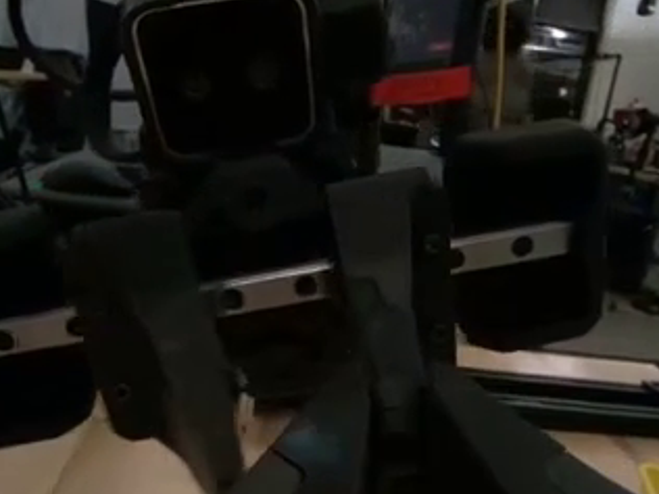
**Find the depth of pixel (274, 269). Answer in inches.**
7.2 in.

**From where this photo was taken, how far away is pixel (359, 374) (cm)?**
10.3 cm.

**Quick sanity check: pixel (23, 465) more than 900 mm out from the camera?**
No.

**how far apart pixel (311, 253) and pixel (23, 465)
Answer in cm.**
31.9 cm.

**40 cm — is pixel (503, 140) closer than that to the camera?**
Yes.

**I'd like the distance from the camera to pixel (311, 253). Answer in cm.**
18.4 cm.

